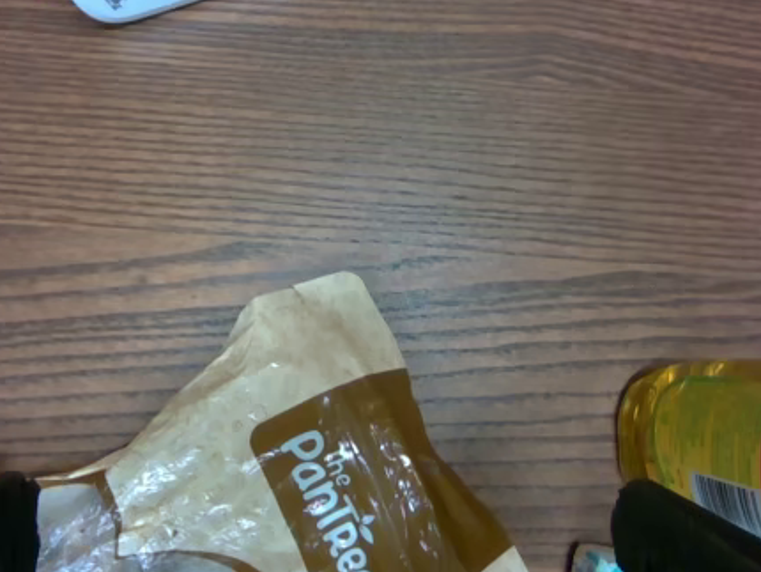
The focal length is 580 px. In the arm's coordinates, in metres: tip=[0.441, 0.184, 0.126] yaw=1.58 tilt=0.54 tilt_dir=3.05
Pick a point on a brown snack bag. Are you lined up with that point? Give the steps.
Brown snack bag: pixel (280, 503)
Where the gripper would land: (324, 434)
Gap right in the image ≈ -0.013 m
Gap up in the image ≈ -0.022 m
Image right, in the arm's axes = (cos(yaw), sin(yaw)) = (cos(1.58), sin(1.58)) = (-0.009, 1.000)
Image up, in the arm's axes = (-sin(yaw), cos(yaw)) = (-1.000, -0.009)
Move = gap right × image right + gap up × image up = -0.013 × (-0.009, 1.000) + (-0.022) × (-1.000, -0.009) = (0.022, -0.013) m
New position = tip + move = (0.441, 0.184) + (0.022, -0.013) = (0.463, 0.171) m
Length of the move = √(0.022² + (-0.013)²) = 0.026 m
Lined up (within 0.02 m)? 0.026 ≥ 0.02, so no
